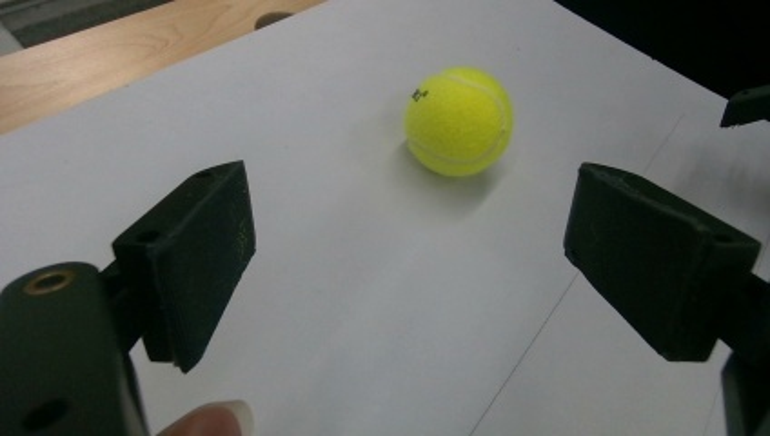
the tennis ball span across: 6.3 centimetres
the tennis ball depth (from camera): 21.9 centimetres
